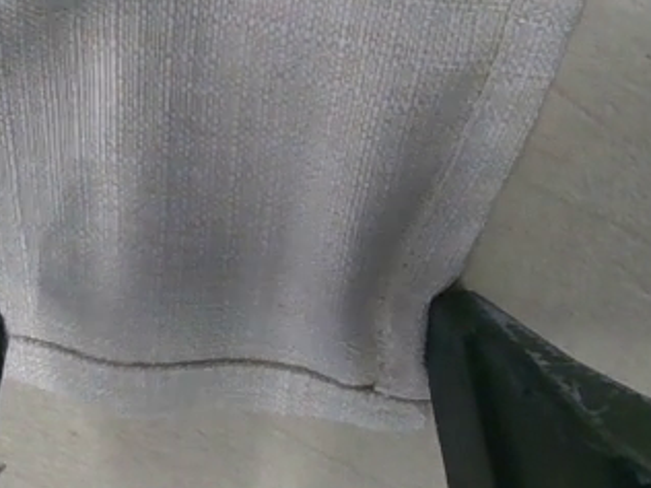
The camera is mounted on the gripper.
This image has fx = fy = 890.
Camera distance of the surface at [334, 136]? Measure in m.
around 0.136 meters
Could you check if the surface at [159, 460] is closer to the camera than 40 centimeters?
yes
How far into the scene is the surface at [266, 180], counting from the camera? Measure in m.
around 0.141 meters
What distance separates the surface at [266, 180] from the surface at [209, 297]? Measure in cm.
around 2.7 centimeters
